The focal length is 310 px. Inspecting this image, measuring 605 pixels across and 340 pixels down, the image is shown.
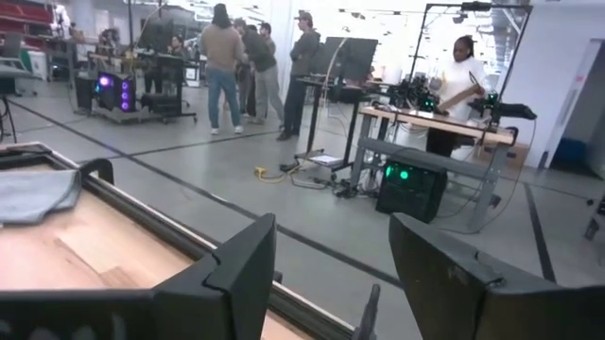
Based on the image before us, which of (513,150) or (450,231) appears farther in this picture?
(513,150)

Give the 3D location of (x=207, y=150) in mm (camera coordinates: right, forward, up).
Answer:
(-1097, 3531, 237)

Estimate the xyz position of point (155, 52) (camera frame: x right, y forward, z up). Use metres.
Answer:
(-2.042, 4.228, 1.646)

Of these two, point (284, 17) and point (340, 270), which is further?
point (284, 17)

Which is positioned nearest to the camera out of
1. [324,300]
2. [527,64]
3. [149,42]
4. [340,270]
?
[324,300]

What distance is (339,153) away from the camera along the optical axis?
12.174 feet

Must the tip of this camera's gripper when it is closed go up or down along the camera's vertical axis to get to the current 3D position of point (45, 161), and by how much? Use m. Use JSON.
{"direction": "up", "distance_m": 0.041}

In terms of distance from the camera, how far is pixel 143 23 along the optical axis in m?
4.356

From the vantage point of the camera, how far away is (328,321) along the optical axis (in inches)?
13.33

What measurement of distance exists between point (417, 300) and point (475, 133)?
2505 millimetres

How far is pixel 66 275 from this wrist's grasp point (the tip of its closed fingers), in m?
0.404

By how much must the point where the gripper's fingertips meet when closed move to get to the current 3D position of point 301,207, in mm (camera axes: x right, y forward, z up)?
(-27, 2407, -275)

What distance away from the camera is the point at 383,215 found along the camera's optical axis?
8.360ft

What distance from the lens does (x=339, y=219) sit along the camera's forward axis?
2.380 m

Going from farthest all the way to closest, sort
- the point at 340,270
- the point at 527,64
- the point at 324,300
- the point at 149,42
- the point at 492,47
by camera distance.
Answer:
1. the point at 527,64
2. the point at 149,42
3. the point at 492,47
4. the point at 340,270
5. the point at 324,300

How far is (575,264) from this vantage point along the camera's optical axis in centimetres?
215.9

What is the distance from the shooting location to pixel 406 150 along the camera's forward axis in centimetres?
251.7

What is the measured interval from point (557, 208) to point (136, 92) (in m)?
5.158

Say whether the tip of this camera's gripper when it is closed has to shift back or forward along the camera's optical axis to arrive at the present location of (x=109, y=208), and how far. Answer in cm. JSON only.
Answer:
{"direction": "forward", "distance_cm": 41.3}

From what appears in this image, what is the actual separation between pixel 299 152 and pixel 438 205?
6.244 ft

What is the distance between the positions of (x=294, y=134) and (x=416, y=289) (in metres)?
4.388

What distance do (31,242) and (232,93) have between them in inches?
147.02

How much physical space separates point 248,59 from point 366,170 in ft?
7.392

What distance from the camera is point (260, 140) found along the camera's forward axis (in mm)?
4249

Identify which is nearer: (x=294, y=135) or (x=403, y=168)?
(x=403, y=168)

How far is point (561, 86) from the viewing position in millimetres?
4483

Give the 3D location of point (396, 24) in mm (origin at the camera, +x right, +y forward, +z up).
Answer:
(1118, 3662, 1763)
